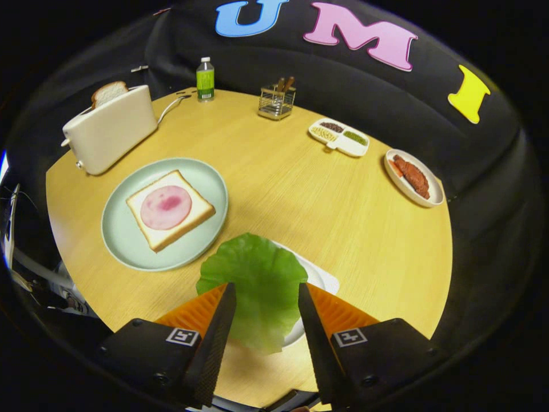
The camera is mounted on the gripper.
| the bread slice at (169, 209) depth estimate | 22.2 cm. |
| the pale green plate at (119, 229) z distance from camera | 20.3 cm. |
| farther target (point (393, 229), the white tray at (323, 281)) | Point (393, 229). |
| estimated 3D distance, the pale green plate at (119, 229) to point (393, 229) | 44.2 cm. |
| point (205, 309) distance to camera | 9.7 cm. |
| estimated 3D distance, point (194, 268) to the white tray at (323, 281) | 16.3 cm. |
| camera range to point (230, 83) | 60.5 cm. |
